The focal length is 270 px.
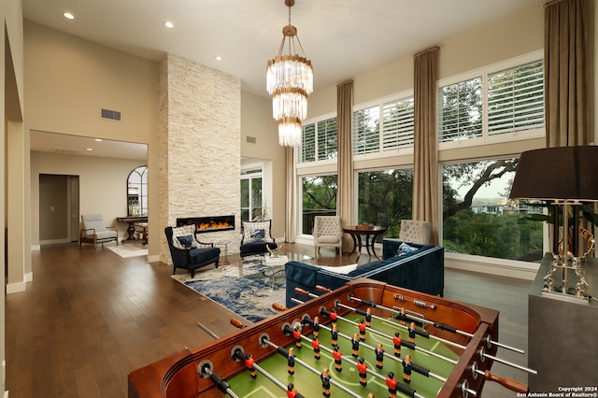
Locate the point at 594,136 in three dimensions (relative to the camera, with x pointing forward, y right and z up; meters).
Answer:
(3.83, 4.22, 0.89)

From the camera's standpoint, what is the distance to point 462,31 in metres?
4.95

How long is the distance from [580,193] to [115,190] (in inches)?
437

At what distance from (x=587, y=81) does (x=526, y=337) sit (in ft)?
12.9

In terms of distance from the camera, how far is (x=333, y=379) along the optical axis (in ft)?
3.20

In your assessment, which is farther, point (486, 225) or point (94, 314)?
point (486, 225)

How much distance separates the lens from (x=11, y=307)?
3.40 metres

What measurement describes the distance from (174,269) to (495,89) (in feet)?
22.0

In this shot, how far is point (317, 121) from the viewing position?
25.8 ft

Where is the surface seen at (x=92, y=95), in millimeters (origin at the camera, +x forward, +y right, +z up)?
(5160, -3962, 1985)

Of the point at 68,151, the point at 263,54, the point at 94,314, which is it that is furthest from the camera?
the point at 68,151

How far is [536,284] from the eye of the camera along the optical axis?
1838mm

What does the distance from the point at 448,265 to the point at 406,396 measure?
17.2ft

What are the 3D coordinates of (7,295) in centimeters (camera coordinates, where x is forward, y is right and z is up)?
(381, -413, -137)

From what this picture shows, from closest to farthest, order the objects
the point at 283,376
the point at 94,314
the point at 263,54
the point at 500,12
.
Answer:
the point at 283,376, the point at 94,314, the point at 500,12, the point at 263,54

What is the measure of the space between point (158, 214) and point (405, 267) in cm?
525

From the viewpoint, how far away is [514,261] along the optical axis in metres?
4.67

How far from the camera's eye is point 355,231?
5883 millimetres

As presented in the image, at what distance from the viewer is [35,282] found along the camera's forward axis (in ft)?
14.4

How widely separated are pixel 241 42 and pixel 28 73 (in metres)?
3.62

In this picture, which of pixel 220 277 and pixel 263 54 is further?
pixel 263 54

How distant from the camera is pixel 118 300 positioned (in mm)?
3678

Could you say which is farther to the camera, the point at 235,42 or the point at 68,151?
the point at 68,151
